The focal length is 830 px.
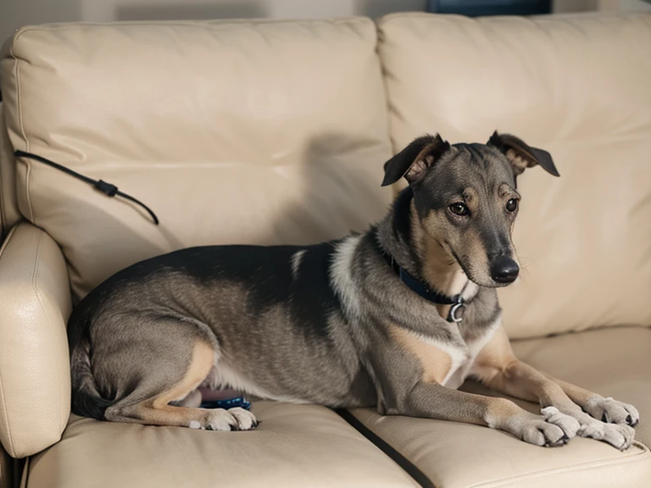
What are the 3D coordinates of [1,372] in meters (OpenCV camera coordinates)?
(-0.69, 0.27, 1.77)

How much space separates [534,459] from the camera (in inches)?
69.2

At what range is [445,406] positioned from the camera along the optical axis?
198 centimetres

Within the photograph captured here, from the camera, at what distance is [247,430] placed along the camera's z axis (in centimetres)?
198

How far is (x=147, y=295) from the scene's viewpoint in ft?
6.94

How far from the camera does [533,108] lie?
2551mm

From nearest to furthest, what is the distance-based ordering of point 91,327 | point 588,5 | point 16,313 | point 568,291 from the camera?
point 16,313 < point 91,327 < point 568,291 < point 588,5

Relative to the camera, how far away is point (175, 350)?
2058 mm

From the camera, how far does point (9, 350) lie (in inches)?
69.2

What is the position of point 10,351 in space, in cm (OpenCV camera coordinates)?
(-66, 23, 176)

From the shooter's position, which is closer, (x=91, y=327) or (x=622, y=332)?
(x=91, y=327)

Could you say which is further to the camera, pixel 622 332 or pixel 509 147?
pixel 622 332

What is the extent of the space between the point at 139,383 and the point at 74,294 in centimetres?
46

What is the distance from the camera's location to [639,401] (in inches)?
81.2

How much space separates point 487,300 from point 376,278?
1.01 ft

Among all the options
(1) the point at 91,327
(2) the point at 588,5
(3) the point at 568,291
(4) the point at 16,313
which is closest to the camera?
(4) the point at 16,313

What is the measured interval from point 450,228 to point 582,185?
2.62ft

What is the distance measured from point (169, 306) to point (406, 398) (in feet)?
2.12

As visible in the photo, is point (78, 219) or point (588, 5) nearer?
point (78, 219)

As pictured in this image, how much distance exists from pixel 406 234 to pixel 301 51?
693 millimetres

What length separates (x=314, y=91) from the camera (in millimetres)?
2426

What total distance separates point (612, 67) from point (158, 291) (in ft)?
5.17

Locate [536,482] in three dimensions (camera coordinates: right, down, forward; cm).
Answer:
(43, 49, 172)
